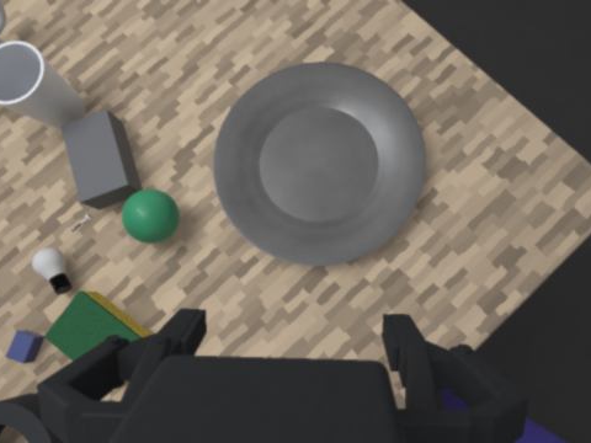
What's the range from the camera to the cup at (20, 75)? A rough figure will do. around 50 centimetres
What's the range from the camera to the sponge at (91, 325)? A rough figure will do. around 45 centimetres
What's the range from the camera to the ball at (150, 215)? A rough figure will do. around 44 centimetres
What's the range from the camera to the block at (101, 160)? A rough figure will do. around 48 centimetres
